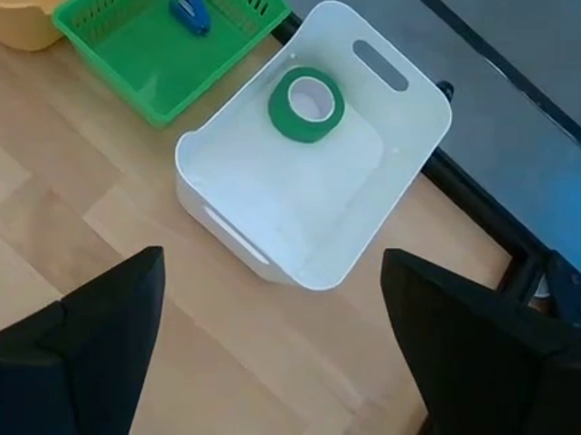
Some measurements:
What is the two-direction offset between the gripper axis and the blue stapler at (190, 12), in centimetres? 5.1 centimetres to the left and 7.0 centimetres up
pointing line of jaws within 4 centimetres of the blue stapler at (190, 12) no
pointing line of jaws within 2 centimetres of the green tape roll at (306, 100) no
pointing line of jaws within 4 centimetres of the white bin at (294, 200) no
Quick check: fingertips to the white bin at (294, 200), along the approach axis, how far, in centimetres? about 24.7 centimetres
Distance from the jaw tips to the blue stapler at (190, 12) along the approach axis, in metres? about 0.303 metres
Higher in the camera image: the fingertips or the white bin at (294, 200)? the white bin at (294, 200)
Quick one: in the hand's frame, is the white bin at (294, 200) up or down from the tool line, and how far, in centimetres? 8.0 centimetres down
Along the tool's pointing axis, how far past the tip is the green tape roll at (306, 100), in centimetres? about 28.2 centimetres
